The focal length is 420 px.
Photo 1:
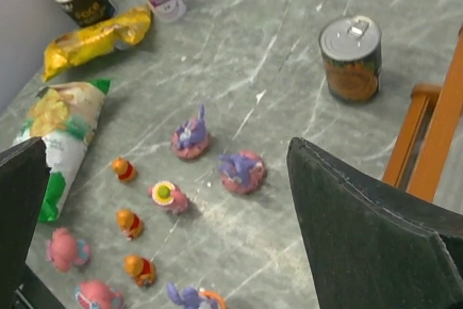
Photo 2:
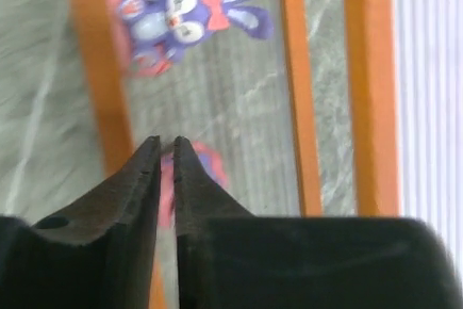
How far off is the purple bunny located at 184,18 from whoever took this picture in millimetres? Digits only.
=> 230
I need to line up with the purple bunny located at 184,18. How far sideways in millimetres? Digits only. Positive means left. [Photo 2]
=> -6
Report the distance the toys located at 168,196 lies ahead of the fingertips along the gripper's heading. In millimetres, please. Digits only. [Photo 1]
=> 175
